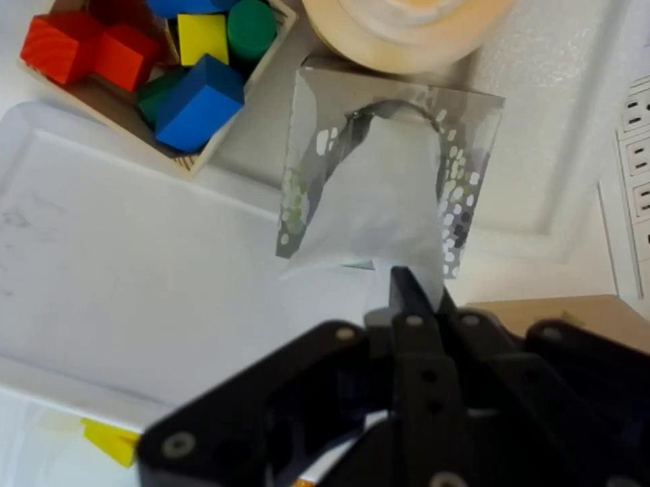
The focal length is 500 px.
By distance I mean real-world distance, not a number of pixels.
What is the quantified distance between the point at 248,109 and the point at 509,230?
0.250 meters

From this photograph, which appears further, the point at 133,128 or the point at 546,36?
the point at 546,36

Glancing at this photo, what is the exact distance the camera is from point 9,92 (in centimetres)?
38.5

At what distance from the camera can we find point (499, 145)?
1.359 feet

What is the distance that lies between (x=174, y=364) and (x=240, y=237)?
0.361ft

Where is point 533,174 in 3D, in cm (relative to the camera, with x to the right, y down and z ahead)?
(17.7, -5.9, 42.5)

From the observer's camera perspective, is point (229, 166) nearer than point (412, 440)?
No

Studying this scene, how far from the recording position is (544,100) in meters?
0.401

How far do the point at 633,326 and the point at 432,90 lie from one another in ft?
1.002

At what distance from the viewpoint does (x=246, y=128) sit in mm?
398

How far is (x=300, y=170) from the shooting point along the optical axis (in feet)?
0.909

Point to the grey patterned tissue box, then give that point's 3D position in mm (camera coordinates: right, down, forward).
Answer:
(468, 209), at (85, -20, 294)

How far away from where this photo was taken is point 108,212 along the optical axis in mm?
374

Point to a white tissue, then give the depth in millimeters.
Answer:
(382, 196), 183 millimeters

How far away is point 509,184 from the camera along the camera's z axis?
0.428m

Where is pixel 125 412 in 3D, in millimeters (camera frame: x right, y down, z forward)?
(-134, 114, 334)

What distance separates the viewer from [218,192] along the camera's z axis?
400 millimetres

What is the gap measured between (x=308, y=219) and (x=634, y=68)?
29.1 cm

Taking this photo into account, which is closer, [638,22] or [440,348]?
[440,348]
